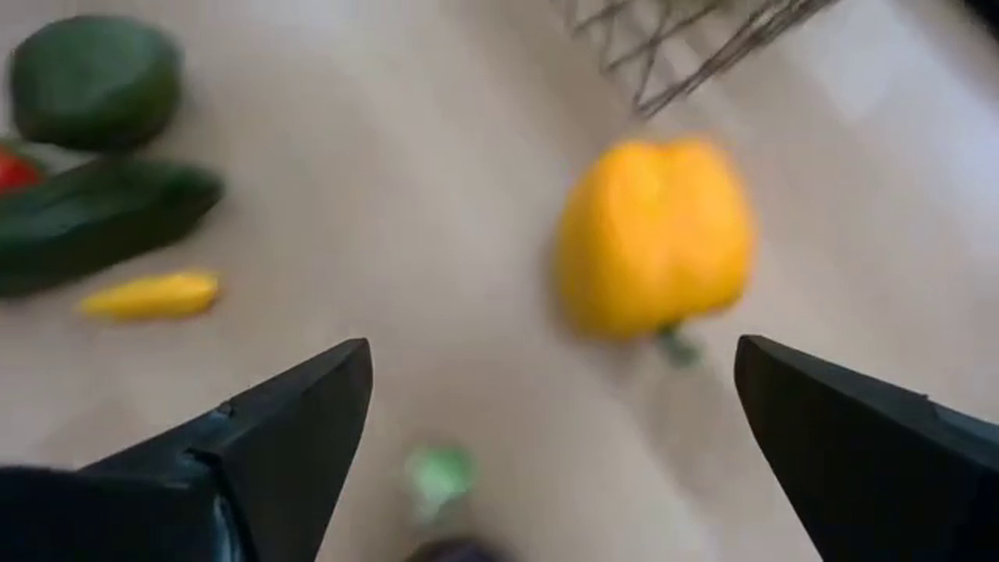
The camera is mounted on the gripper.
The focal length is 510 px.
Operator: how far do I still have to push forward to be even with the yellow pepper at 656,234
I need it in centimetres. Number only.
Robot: 8.3
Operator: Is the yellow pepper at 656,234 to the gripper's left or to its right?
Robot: right
